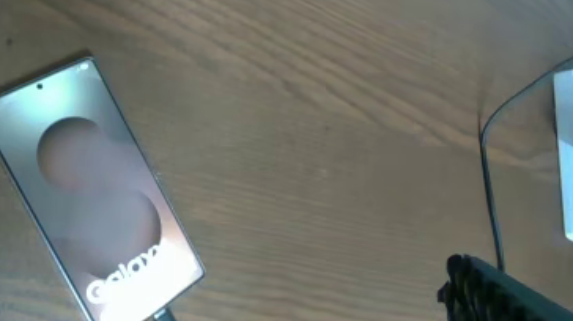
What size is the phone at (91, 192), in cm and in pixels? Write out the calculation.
Actual span ≈ 15.9 cm
Endpoints: (31, 81), (155, 311)
Span in the image = √((155 - 31)² + (311 - 81)²) = 261 px
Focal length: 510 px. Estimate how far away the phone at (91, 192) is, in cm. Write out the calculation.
Depth = focal length × actual span / span in the image = 510 × 15.9 / 261 = 31.1 cm
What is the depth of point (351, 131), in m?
0.44
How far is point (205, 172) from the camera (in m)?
0.36
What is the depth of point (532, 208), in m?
0.56
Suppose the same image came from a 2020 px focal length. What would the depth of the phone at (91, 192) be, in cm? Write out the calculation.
Depth = focal length × actual span / span in the image = 2020 × 15.9 / 261 = 123.1 cm
